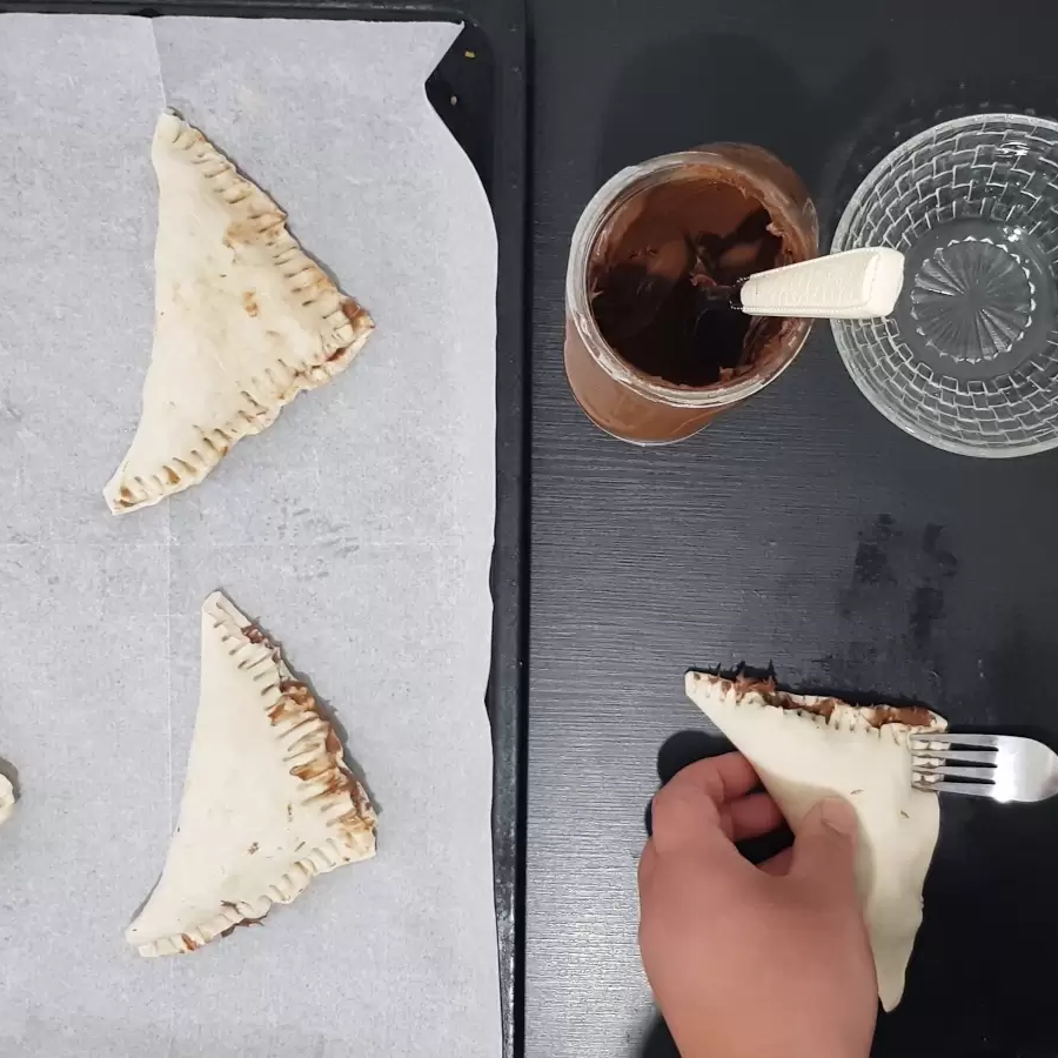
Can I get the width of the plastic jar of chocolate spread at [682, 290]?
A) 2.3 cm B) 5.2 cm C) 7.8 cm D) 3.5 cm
C
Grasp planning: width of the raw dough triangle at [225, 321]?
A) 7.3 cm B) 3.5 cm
A
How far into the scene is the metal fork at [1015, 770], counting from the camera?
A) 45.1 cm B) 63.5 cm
A
